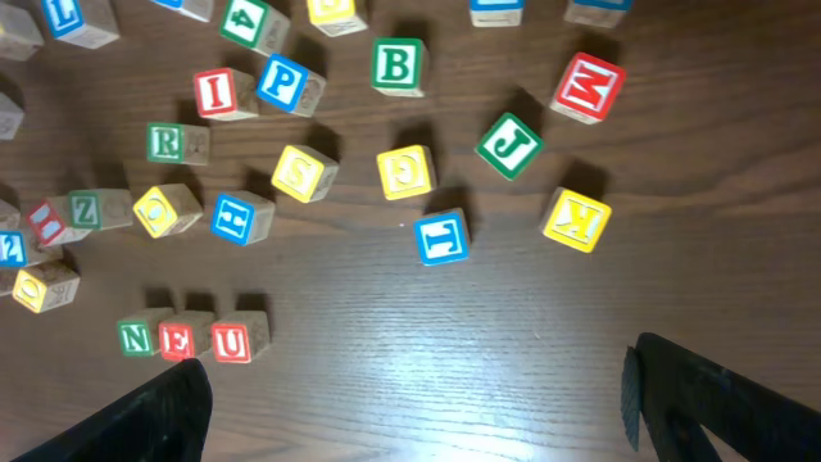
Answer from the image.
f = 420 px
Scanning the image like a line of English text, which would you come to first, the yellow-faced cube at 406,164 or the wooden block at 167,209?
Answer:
the wooden block
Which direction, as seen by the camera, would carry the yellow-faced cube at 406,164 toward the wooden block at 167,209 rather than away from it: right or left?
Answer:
left
